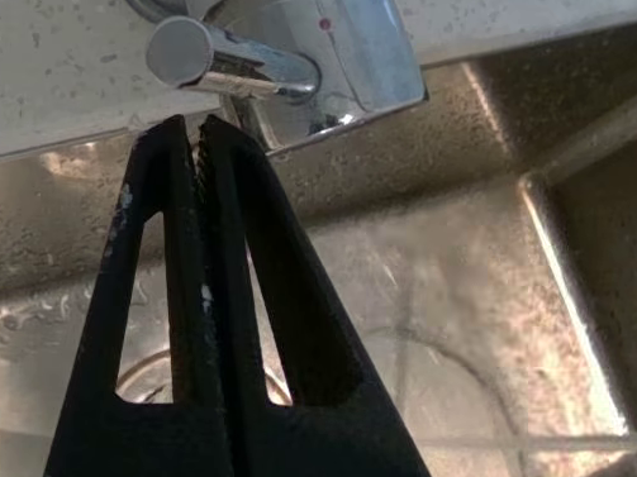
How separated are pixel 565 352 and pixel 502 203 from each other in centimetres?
9.4

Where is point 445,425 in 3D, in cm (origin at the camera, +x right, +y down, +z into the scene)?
(6.6, 10.6, 50.4)

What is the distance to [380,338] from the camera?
0.505 meters

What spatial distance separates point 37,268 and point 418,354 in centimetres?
22.9

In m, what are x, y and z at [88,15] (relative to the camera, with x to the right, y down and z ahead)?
(-0.077, -0.074, 0.263)

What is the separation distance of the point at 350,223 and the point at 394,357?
0.267 feet

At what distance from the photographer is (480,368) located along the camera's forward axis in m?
0.516

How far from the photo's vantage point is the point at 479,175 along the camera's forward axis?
19.98 inches

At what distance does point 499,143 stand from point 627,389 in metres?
0.174

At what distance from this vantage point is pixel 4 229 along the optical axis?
31.8 cm

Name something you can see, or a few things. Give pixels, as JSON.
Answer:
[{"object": "small lever", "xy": [217, 63]}]

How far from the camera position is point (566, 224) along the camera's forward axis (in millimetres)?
535

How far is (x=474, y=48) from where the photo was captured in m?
0.316

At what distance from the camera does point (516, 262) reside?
1.750ft

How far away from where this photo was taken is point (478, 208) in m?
0.529
